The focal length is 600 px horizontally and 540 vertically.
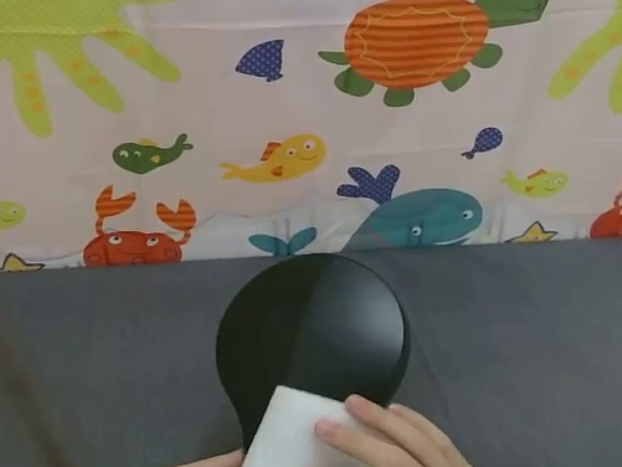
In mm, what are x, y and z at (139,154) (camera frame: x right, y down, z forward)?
(-182, -93, 627)

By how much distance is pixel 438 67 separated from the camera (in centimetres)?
60.6

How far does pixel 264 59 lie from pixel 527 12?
263 millimetres

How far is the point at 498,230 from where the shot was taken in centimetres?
77.5

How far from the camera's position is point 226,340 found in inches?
16.33

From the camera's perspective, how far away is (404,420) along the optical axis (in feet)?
1.157

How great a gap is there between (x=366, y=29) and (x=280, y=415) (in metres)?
0.400

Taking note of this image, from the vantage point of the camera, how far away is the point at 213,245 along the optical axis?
730 millimetres

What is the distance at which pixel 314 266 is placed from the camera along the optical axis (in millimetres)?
432

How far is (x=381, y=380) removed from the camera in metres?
0.368

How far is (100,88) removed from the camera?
0.568m

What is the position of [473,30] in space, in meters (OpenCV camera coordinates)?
(0.164, -0.226, 0.584)

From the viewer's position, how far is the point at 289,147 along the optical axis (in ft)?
2.129

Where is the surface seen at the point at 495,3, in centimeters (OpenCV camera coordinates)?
(18.2, -25.0, 56.8)

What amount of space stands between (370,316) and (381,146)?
32.0 centimetres

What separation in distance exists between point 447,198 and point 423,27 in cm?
24.4
